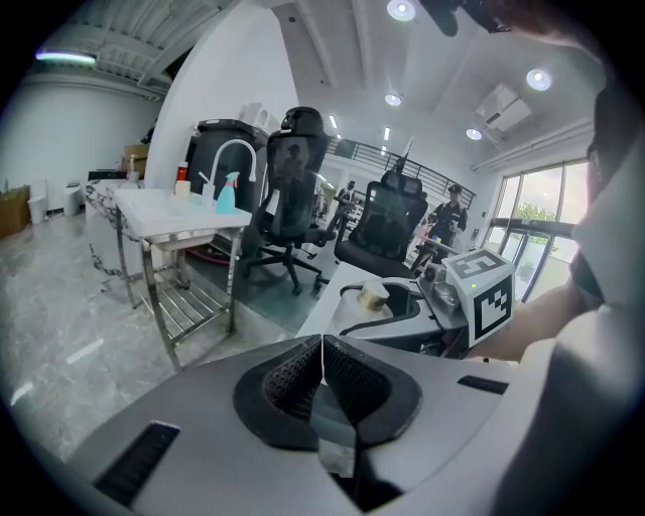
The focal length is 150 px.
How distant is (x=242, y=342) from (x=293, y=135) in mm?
1328

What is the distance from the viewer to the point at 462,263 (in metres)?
0.14

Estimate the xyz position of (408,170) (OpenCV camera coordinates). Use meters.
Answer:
(3.464, -3.512, 5.103)

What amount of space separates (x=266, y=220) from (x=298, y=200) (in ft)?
0.83

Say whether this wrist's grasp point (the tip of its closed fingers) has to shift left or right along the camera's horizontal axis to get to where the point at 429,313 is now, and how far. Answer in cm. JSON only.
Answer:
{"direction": "right", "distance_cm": 9.9}

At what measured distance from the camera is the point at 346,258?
864 millimetres

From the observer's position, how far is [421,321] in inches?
4.78

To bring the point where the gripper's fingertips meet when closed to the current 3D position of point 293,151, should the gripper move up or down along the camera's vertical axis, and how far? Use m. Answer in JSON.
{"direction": "up", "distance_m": 0.677}

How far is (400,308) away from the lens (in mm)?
183

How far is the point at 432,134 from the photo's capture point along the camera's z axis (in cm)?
441.2

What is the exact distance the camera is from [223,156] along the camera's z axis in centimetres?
80.9

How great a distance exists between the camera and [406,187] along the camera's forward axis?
1.10m

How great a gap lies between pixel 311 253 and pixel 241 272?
22.55 inches

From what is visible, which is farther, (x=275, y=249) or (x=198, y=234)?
(x=275, y=249)

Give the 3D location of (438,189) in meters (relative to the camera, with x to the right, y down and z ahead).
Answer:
(4.659, -2.740, 4.884)

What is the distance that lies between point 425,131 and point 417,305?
317.83 inches

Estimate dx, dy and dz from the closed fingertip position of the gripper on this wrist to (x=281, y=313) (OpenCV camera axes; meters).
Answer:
(-0.253, 0.286, 0.775)

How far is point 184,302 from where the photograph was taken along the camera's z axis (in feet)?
2.47

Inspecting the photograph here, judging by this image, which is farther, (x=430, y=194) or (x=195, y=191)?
(x=430, y=194)

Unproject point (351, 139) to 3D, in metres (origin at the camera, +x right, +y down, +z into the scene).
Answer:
(1.230, -4.987, 5.357)

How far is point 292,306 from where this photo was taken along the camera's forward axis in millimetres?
971

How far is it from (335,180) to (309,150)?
18.849 ft

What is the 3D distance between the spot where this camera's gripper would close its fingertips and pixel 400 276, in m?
0.79

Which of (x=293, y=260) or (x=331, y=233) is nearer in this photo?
(x=331, y=233)

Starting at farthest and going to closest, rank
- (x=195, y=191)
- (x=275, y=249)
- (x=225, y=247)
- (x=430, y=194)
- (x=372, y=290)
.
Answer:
1. (x=430, y=194)
2. (x=275, y=249)
3. (x=195, y=191)
4. (x=225, y=247)
5. (x=372, y=290)

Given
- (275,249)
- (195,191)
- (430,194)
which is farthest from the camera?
(430,194)

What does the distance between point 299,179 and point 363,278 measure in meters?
0.69
